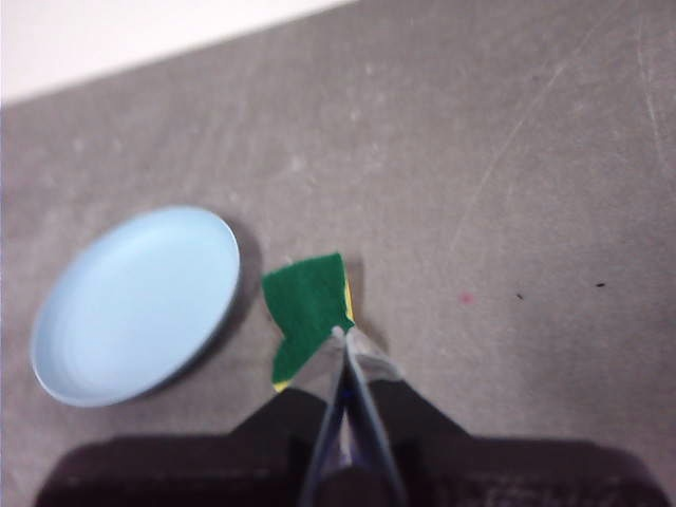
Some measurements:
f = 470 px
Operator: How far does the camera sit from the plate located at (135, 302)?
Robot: Roughly 44.3cm
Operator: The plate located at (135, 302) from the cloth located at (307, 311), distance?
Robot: Roughly 19.4cm
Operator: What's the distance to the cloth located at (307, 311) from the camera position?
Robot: Roughly 34.5cm
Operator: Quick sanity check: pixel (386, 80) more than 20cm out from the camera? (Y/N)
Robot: Y
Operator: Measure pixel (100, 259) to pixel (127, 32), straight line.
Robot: Roughly 44.6cm
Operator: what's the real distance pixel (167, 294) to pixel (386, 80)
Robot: Roughly 33.0cm
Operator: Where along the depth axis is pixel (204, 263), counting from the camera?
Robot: Roughly 44.4cm
